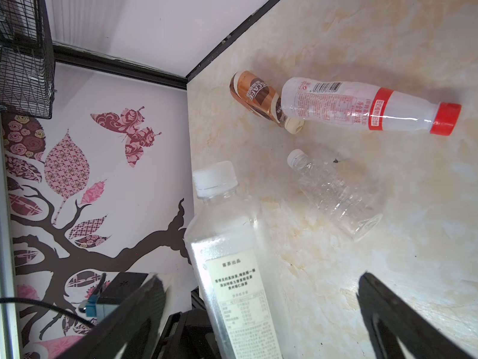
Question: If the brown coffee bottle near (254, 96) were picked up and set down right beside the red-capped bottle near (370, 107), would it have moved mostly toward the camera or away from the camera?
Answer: toward the camera

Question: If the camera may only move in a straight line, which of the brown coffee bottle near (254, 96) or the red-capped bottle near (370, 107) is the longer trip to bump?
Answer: the brown coffee bottle

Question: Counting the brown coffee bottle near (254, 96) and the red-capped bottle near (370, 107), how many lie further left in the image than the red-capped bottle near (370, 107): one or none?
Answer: one

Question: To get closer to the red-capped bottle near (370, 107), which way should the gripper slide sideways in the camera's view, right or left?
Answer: right

